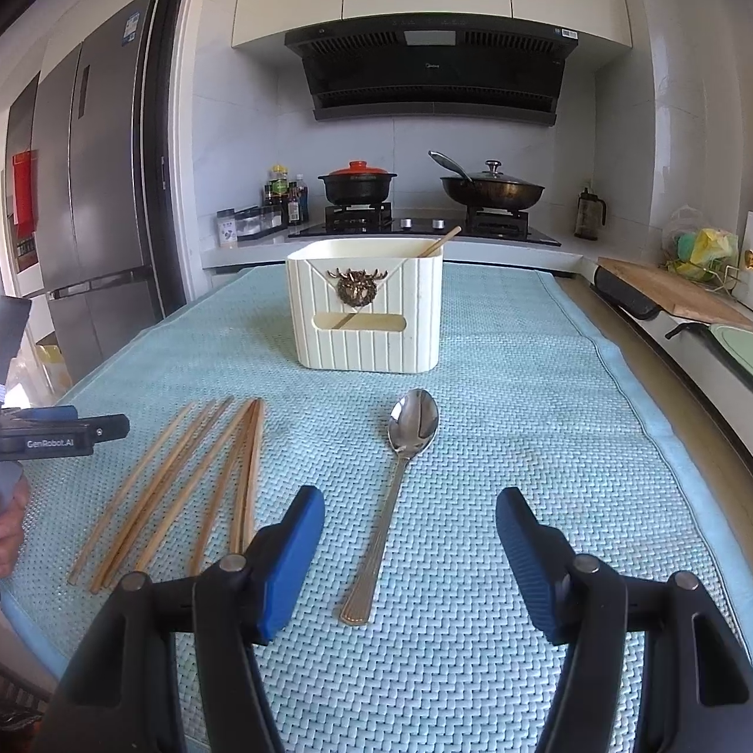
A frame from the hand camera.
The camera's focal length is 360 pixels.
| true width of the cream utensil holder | 6.1 inches |
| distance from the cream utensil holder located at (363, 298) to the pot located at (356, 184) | 32.2 inches |
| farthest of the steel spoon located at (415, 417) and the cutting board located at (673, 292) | the cutting board |
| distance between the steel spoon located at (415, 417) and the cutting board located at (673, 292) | 19.4 inches |
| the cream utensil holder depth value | 13.3 inches |
